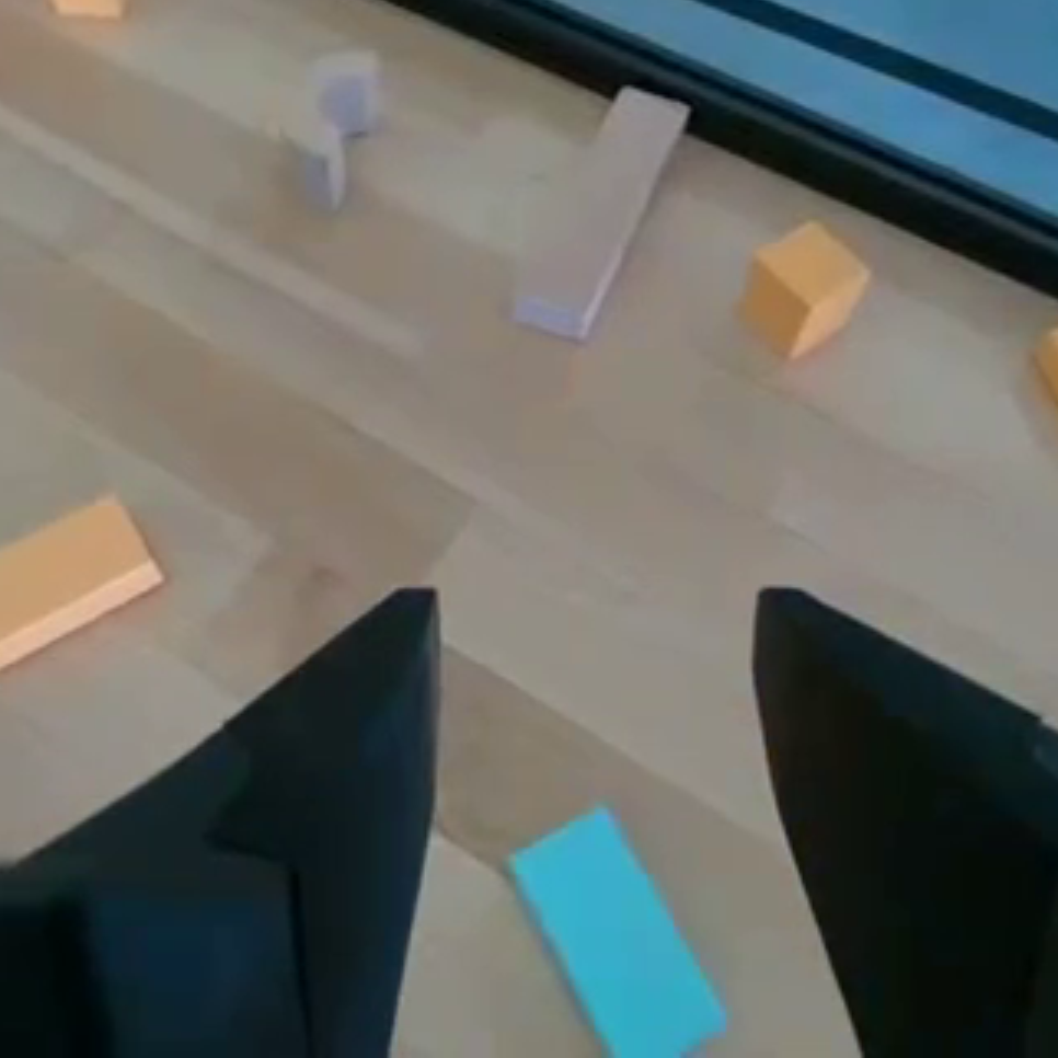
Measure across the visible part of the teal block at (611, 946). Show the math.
Physical size ≈ 3.2 cm
Edges: (562, 975), (671, 913)
Apparent size = √((671 − 562)² + (975 − 913)²) = 125 px
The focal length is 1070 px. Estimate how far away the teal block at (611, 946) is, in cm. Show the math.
Distance from the camera = focal length × physical size / apparent size = 1070 × 3.2 / 125 = 27.4 cm
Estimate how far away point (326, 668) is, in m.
0.085
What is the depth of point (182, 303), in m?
0.394
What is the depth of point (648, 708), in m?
0.319
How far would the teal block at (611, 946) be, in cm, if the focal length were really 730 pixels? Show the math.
Distance from the camera = focal length × physical size / apparent size = 730 × 3.2 / 125 = 18.7 cm
